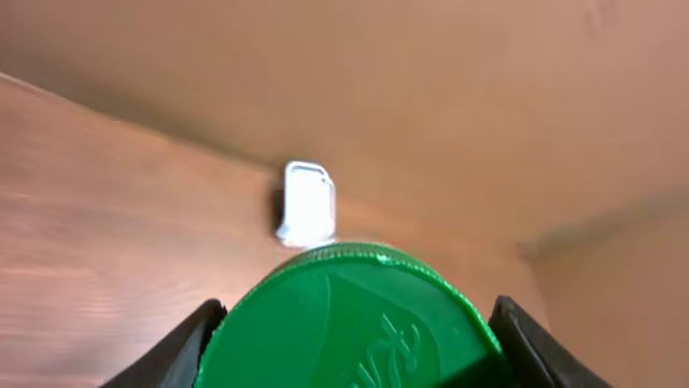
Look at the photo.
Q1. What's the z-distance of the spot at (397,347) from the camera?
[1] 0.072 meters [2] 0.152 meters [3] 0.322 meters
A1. 1

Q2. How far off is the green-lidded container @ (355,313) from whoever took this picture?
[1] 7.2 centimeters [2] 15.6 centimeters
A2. 1

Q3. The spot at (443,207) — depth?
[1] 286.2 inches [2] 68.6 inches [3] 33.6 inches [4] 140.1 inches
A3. 3

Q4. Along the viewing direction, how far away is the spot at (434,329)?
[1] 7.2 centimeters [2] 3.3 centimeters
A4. 1

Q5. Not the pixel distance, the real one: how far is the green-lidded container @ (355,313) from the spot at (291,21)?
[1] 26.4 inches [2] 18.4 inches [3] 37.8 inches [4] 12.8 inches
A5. 2

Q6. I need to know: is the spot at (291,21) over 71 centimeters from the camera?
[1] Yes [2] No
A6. 2

